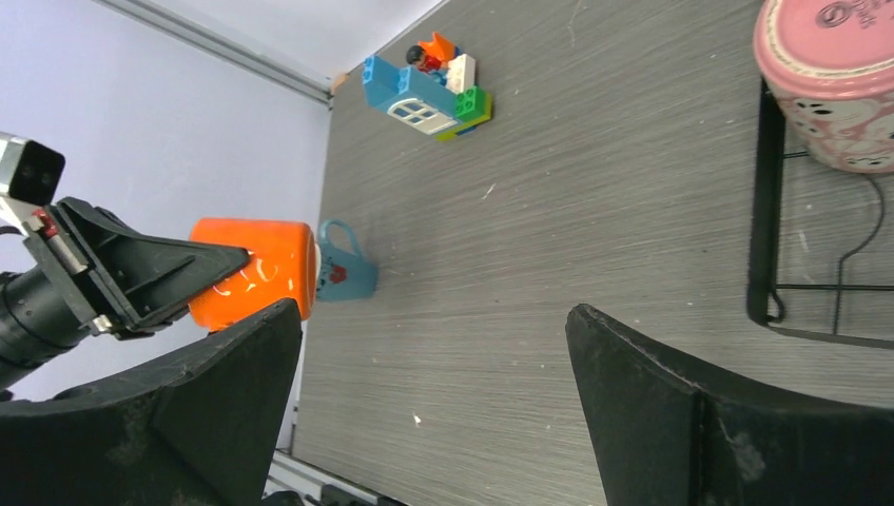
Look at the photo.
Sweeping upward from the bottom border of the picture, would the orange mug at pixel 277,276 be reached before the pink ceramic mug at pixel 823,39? Yes.
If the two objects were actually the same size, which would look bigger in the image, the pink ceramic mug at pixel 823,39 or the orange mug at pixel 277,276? The pink ceramic mug.
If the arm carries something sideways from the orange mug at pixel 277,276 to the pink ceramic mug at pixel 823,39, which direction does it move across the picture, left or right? Right.
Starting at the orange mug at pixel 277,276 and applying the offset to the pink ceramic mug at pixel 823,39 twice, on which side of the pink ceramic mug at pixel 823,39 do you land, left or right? Right.
